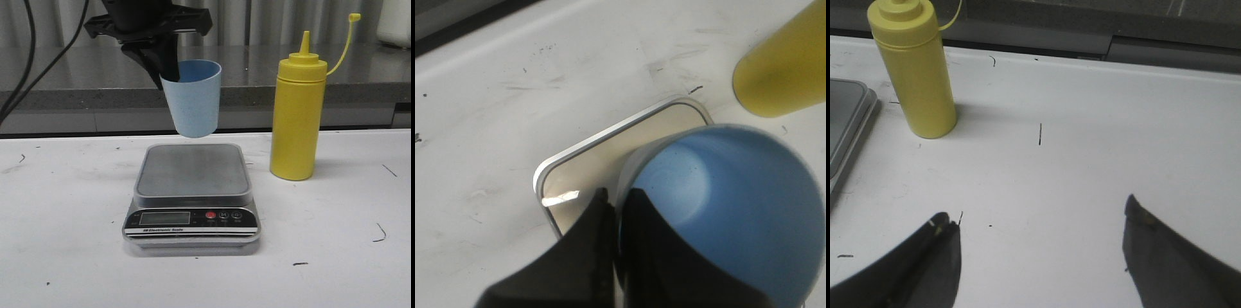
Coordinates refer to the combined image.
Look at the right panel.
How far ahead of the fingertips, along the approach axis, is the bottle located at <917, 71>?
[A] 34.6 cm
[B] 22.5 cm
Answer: B
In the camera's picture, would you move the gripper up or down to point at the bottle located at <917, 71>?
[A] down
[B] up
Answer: B
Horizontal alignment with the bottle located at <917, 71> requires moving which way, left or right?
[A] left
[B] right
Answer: A
